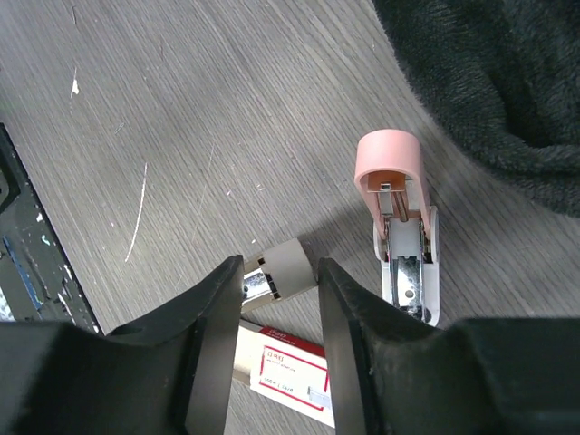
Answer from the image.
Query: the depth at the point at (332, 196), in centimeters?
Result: 19.7 centimeters.
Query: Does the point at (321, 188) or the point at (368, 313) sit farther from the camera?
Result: The point at (321, 188).
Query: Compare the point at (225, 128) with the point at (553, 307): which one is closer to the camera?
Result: The point at (553, 307).
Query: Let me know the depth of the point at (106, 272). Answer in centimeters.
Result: 28.6 centimeters.
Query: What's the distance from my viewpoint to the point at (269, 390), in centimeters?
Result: 21.5 centimeters.
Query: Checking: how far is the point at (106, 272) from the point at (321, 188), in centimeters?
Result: 19.5 centimeters.
